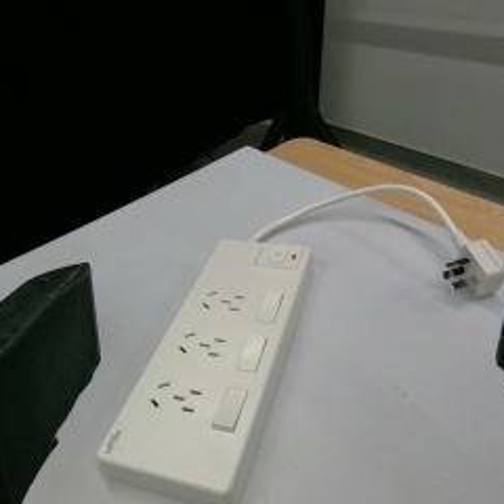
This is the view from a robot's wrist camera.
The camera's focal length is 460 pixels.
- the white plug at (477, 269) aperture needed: 4 centimeters
